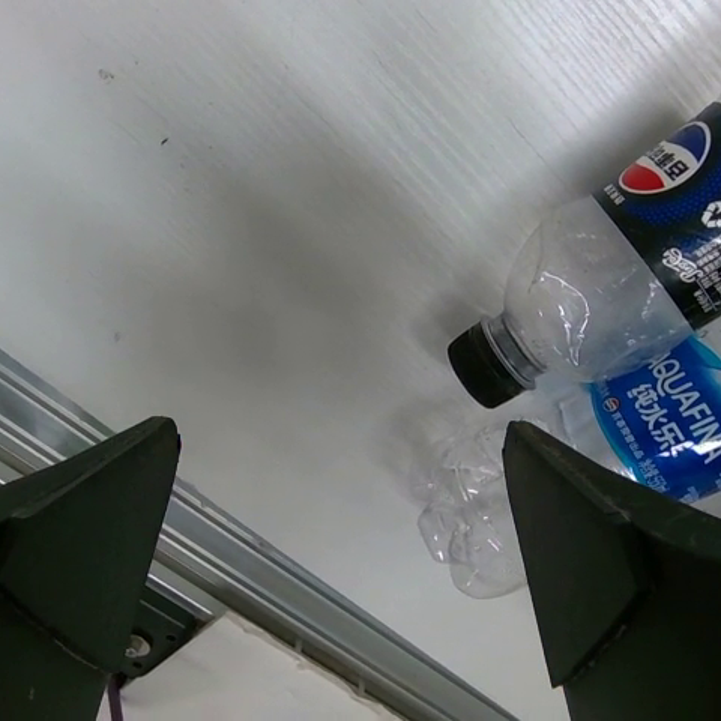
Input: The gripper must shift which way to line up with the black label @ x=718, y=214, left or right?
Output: Easy: right.
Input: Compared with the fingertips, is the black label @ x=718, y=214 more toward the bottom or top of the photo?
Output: The black label @ x=718, y=214 is nearer the top of the photo than the fingertips.
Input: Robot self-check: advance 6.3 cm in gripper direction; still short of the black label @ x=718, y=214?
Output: Nope
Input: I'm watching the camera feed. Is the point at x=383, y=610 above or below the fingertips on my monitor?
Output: The point at x=383, y=610 appears below the fingertips in the shot.
